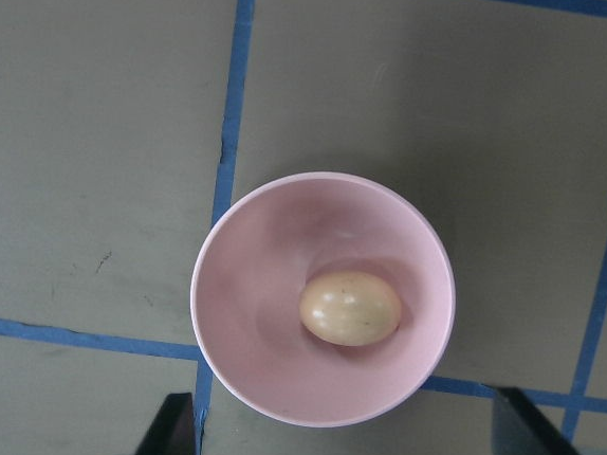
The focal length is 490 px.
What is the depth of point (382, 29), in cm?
28.0
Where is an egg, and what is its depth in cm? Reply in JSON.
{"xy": [351, 308], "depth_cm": 26.8}
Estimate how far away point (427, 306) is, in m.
0.275
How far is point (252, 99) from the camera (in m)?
0.287
